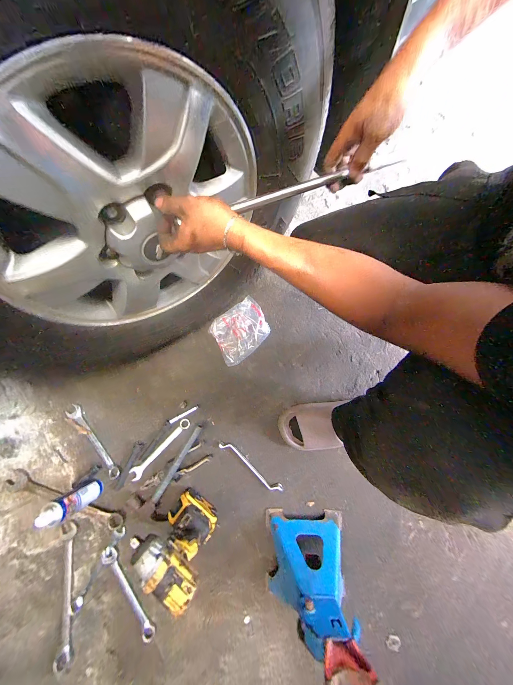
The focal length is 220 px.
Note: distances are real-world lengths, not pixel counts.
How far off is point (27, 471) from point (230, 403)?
0.611 meters

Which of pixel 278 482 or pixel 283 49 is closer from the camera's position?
pixel 283 49

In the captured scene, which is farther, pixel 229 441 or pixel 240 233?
pixel 229 441

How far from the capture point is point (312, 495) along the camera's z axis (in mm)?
602

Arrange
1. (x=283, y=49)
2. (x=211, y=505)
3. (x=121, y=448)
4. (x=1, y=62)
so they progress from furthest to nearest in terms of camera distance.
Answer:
1. (x=121, y=448)
2. (x=211, y=505)
3. (x=283, y=49)
4. (x=1, y=62)

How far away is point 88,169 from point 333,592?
0.827 m

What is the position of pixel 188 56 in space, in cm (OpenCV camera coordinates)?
(-6.9, -29.0, 22.7)

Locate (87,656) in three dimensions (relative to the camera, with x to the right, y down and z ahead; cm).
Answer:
(-41.8, 77.5, 55.2)

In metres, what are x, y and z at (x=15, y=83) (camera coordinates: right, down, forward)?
(-0.197, -0.211, 0.182)

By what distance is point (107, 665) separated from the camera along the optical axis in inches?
21.68

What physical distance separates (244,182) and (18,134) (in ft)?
1.000

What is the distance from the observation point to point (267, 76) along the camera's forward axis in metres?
0.269

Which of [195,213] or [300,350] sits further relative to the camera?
[300,350]

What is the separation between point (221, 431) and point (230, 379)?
0.491 feet

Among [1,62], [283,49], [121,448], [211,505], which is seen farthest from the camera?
[121,448]

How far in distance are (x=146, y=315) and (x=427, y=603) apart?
3.106ft

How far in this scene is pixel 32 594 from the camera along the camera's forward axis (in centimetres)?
58.4

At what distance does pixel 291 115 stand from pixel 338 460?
749 millimetres

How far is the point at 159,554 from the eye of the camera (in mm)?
397

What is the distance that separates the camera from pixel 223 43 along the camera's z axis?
0.226 meters

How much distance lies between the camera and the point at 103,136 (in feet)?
0.835

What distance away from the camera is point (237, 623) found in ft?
1.971

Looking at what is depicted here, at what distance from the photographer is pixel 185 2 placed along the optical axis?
188mm
